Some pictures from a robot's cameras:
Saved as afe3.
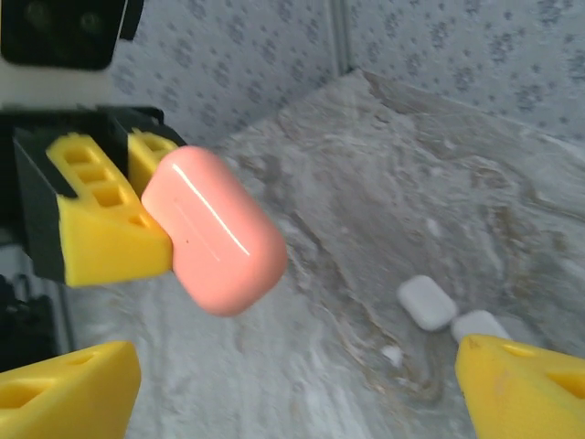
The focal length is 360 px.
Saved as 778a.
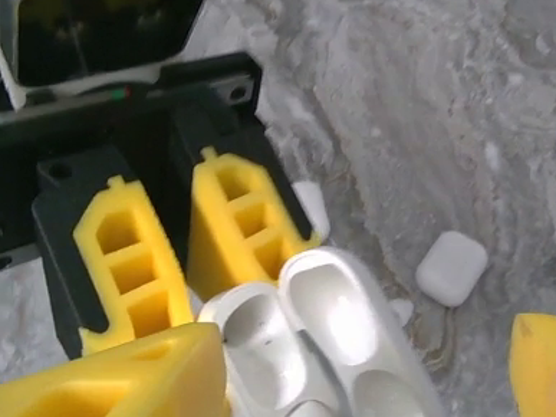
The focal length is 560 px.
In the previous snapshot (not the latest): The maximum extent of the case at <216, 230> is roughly 0.057 meters.
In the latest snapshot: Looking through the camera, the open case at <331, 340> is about 0.133 meters away.
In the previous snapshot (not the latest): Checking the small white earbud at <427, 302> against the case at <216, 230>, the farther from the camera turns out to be the small white earbud.
